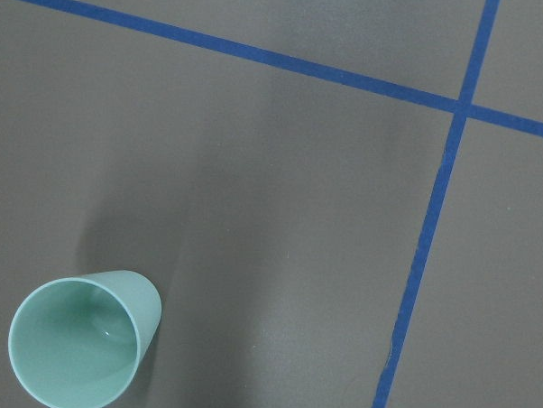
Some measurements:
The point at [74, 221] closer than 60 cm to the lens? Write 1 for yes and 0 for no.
1
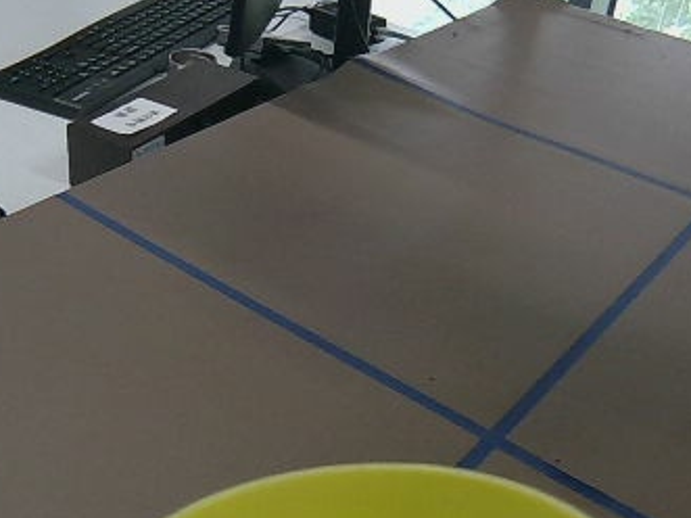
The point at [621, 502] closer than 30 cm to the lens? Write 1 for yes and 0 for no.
0
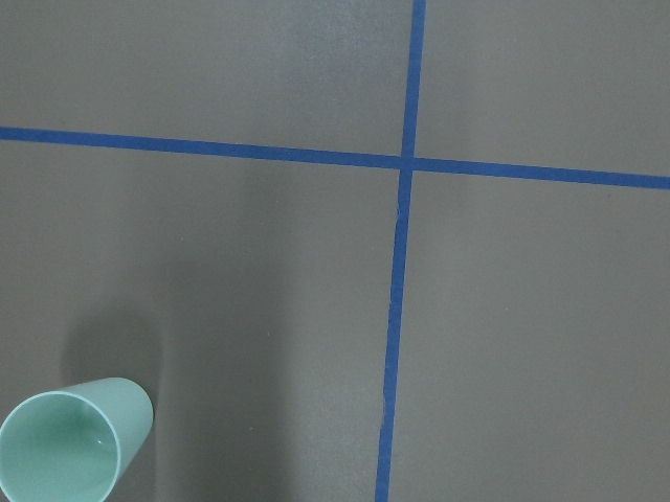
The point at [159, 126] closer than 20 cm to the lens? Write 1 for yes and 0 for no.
0
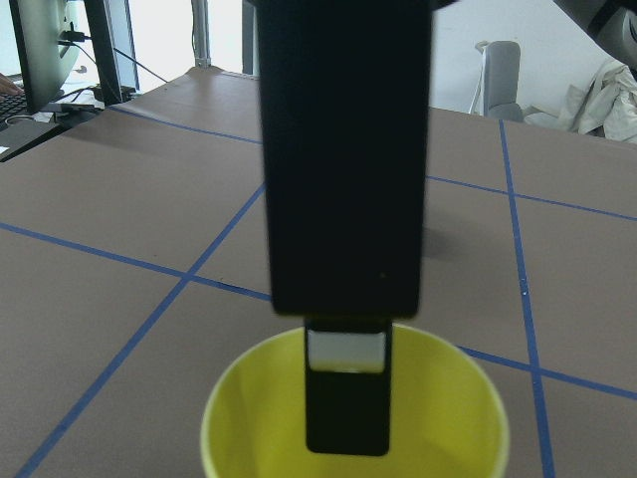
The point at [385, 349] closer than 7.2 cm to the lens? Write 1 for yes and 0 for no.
0
